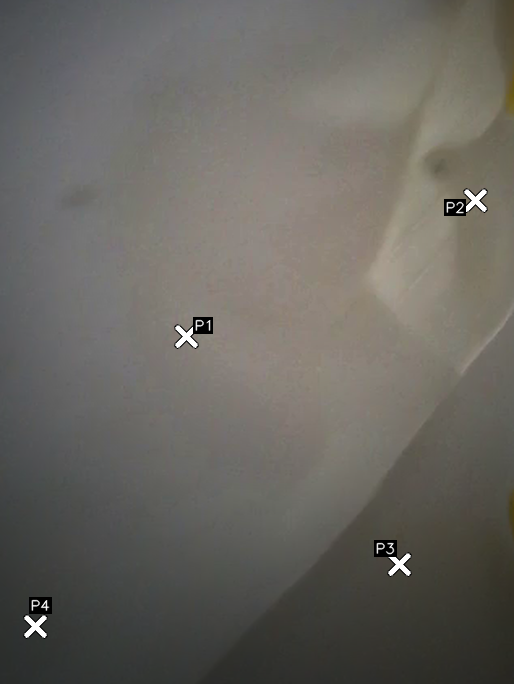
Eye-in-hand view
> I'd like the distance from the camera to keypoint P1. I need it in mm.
106
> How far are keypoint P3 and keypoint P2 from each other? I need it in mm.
69
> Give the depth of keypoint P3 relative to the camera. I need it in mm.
95
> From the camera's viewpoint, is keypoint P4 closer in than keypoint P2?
Yes.
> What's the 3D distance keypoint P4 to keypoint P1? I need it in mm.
46
